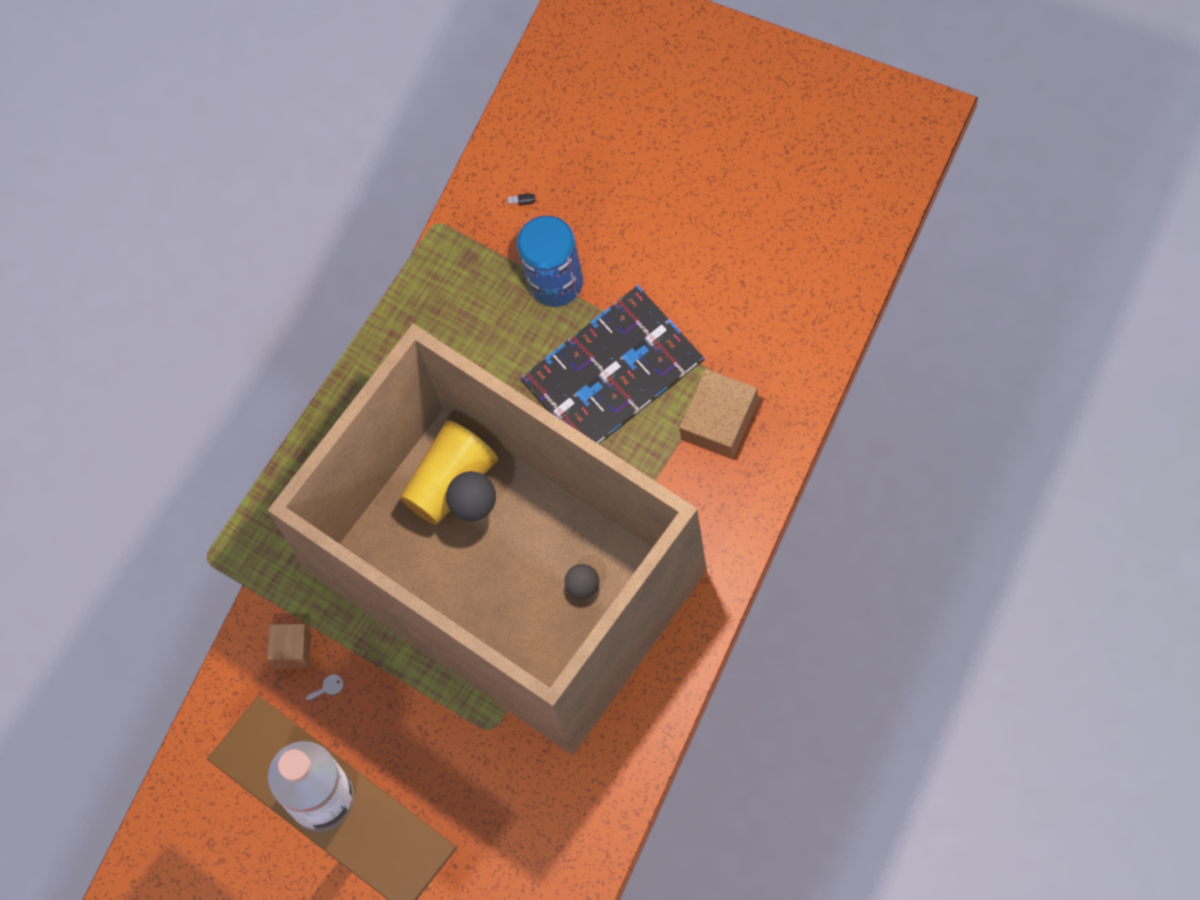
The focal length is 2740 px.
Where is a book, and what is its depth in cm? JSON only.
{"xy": [613, 367], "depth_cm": 318.6}
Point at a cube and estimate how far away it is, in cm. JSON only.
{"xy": [289, 646], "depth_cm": 307.3}
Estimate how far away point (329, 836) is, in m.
2.828
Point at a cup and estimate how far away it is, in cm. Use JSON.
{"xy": [443, 467], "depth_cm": 309.5}
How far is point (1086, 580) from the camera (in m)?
3.977
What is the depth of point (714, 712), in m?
3.957
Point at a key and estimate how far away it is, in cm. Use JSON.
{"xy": [328, 687], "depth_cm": 309.2}
